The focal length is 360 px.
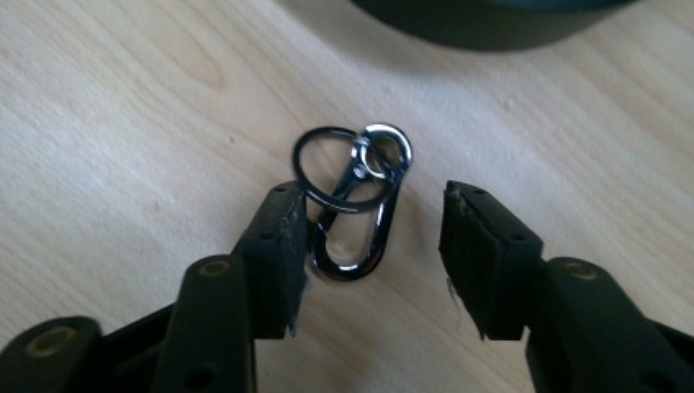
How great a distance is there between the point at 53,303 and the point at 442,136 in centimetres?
12.5

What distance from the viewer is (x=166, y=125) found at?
0.103 meters

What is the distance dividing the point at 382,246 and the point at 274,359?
48 millimetres

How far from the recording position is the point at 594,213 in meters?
0.122

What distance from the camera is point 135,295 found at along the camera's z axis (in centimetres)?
10.4

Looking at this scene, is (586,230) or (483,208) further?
(586,230)

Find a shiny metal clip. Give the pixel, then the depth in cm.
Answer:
(360, 216), 11.1 cm

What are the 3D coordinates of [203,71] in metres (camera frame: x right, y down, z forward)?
(-0.042, -0.036, 0.103)

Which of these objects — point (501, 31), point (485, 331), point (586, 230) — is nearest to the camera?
point (485, 331)

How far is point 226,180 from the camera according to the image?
105 millimetres

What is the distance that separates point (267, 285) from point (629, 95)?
0.134 metres

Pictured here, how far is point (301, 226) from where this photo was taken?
0.288 feet

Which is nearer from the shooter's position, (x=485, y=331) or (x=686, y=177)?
(x=485, y=331)

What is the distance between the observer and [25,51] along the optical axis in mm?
97

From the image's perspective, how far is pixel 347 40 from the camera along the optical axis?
0.108 meters

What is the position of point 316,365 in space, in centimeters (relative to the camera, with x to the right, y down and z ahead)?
(-0.9, 5.3, 11.1)

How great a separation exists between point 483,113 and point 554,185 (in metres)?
0.035

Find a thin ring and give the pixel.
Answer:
[331, 167]

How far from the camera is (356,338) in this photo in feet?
0.369
